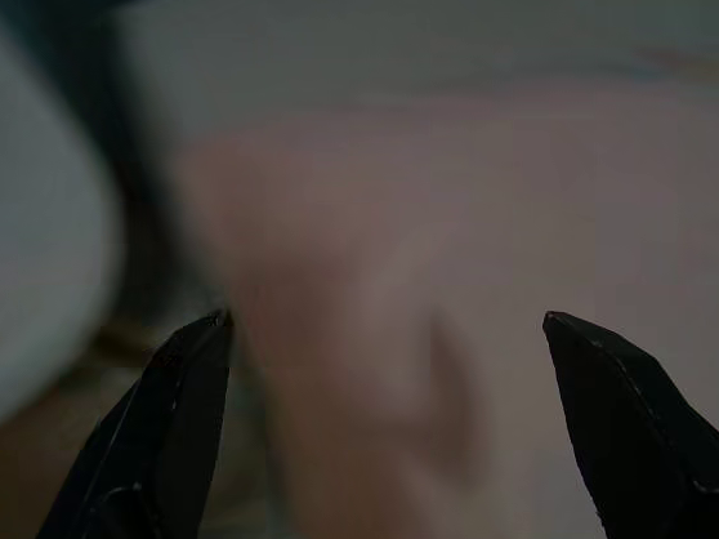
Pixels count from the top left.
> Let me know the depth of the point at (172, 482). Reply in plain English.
The point at (172, 482) is at a depth of 74 millimetres.
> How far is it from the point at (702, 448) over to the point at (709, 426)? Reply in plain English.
The point at (702, 448) and the point at (709, 426) are 7 millimetres apart.
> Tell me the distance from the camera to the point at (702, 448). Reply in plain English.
From the lens, the point at (702, 448) is about 73 millimetres away.
